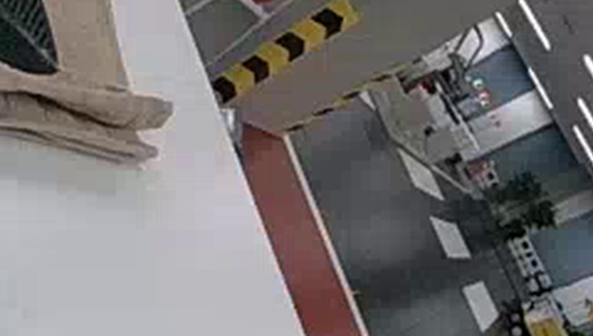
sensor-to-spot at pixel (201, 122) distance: 566 millimetres.
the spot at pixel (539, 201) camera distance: 14105 millimetres.
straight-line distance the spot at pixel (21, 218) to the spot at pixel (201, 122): 273 millimetres.
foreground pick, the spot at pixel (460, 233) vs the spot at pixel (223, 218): The spot at pixel (223, 218).
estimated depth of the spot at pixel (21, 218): 313 millimetres.
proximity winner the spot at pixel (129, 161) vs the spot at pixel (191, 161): The spot at pixel (129, 161).
